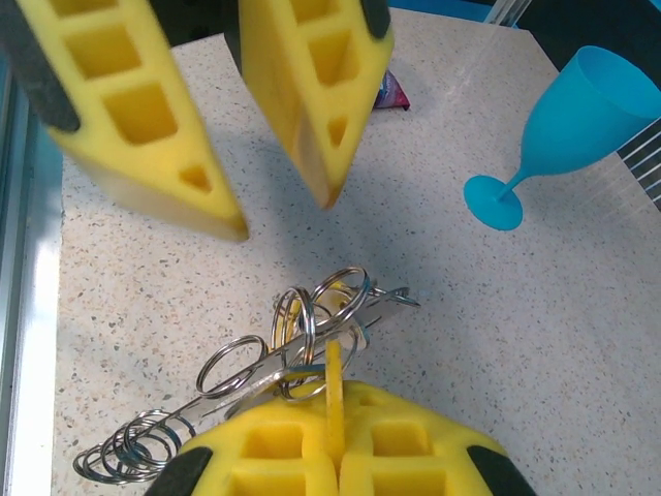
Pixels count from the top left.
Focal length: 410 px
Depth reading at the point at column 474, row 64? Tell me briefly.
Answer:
Estimated at 59.8 cm.
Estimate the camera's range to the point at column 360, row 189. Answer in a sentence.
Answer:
I'd say 40.5 cm.
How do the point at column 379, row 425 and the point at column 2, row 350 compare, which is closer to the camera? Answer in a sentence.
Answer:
The point at column 379, row 425 is closer to the camera.
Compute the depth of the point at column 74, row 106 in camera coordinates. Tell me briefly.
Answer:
Roughly 7.0 cm from the viewpoint.
